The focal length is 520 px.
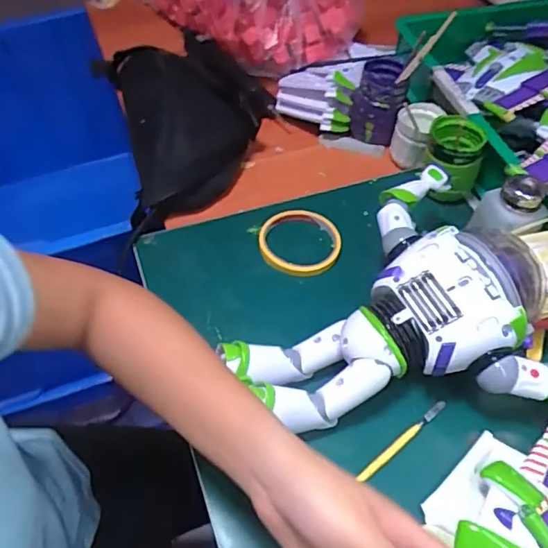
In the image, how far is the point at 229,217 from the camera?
23.65 inches

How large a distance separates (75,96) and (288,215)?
0.69 metres

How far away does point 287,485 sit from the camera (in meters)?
0.28

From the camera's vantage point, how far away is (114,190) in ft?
3.97

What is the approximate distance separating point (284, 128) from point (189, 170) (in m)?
0.19

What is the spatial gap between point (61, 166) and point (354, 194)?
83.8 centimetres

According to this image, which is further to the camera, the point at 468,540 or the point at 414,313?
the point at 414,313

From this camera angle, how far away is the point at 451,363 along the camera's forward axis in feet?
1.42

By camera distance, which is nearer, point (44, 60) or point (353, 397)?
point (353, 397)

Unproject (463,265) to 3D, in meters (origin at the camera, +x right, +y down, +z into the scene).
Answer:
(0.162, -0.007, 0.446)

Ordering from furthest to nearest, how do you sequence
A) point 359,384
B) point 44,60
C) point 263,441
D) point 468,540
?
point 44,60 > point 359,384 > point 468,540 > point 263,441

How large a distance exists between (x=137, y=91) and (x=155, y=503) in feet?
1.73

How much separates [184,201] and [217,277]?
109mm

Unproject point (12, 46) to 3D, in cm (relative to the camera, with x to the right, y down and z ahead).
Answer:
(-50.6, -44.1, 100.5)

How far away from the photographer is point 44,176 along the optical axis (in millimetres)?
1214

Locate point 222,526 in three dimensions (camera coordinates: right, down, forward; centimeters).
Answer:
(-4.1, 20.1, 41.4)

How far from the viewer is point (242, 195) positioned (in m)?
0.67

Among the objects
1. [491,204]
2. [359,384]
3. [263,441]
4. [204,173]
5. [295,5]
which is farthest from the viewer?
[295,5]

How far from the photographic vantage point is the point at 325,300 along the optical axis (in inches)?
21.17

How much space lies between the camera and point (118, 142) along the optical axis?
1.14 m

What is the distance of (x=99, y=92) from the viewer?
1.03 m

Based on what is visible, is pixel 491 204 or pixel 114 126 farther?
pixel 114 126

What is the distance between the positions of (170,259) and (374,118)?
0.32 m
